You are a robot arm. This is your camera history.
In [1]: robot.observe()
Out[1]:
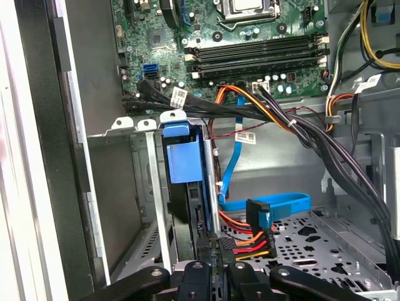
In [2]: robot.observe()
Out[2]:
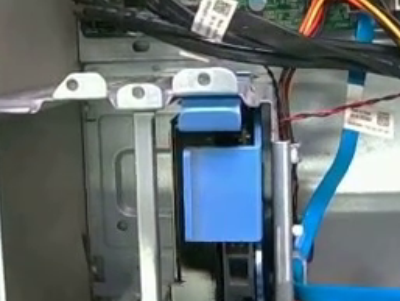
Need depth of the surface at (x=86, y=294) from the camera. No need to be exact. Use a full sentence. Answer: The range from the camera to the surface at (x=86, y=294) is 13 in.
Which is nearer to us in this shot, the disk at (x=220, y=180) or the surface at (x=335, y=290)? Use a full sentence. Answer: In the depth comparison of the disk at (x=220, y=180) and the surface at (x=335, y=290), the closer one is the disk at (x=220, y=180).
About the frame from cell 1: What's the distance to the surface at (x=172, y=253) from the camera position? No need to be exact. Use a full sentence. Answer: The z-distance from the camera to the surface at (x=172, y=253) is 7 in.
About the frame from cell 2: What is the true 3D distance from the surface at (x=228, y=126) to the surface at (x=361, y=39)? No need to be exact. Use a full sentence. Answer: The surface at (x=228, y=126) and the surface at (x=361, y=39) sit about 5 in from each other.
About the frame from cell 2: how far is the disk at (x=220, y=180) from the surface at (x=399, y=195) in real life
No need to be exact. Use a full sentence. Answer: The surface at (x=399, y=195) and the disk at (x=220, y=180) sit about 7 in from each other.
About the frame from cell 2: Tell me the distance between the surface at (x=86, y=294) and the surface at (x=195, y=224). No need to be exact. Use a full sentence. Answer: distance from the surface at (x=86, y=294) to the surface at (x=195, y=224) is roughly 7 in
